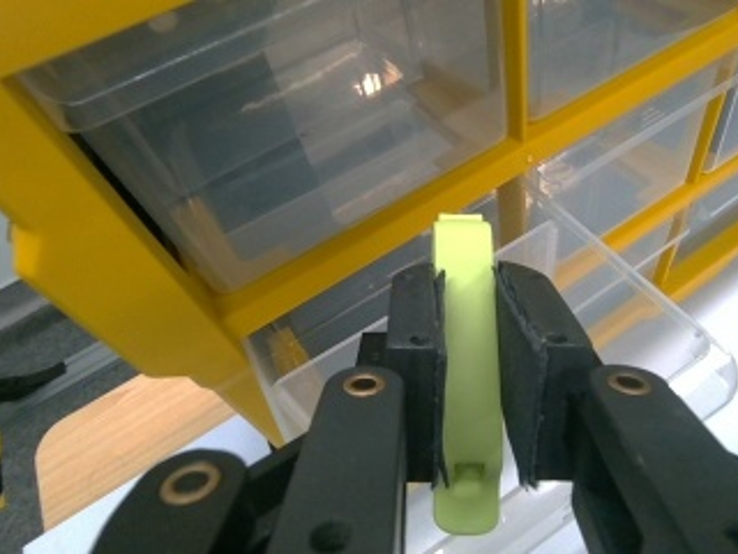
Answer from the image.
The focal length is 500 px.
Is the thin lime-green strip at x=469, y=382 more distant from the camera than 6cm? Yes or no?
Yes.
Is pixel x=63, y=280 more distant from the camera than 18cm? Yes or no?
No.
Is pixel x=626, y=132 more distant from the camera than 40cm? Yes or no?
No.
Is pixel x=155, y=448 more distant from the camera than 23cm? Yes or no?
Yes.
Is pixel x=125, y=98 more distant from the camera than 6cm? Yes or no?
Yes.
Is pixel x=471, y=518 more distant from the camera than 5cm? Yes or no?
Yes.
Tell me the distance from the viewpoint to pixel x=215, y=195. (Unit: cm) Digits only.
13.9
